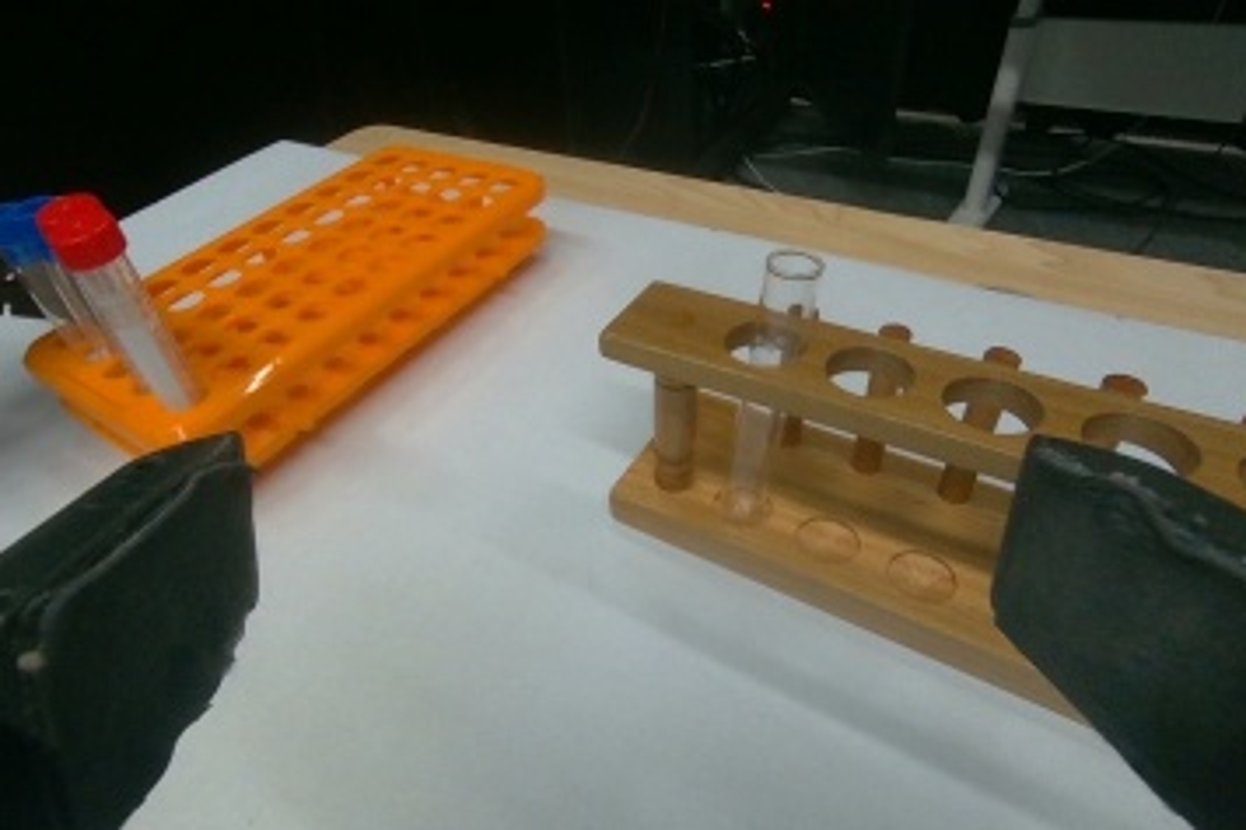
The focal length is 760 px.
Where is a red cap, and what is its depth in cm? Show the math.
Position in the image: (75, 218)
Opposite edges: (49, 246), (111, 215)
Size in the image = sqrt((111 - 49)**2 + (246 - 215)**2) = 69 px
Physical size ~ 2.1 cm
Depth = focal length * physical size / size in the image = 760 * 2.1 / 69 = 23.1 cm
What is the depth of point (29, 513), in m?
0.324
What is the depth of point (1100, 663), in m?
0.073
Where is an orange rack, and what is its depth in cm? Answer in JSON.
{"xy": [302, 302], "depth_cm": 33.7}
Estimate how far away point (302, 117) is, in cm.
143.7
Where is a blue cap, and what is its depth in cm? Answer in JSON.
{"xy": [8, 222], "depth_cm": 27.3}
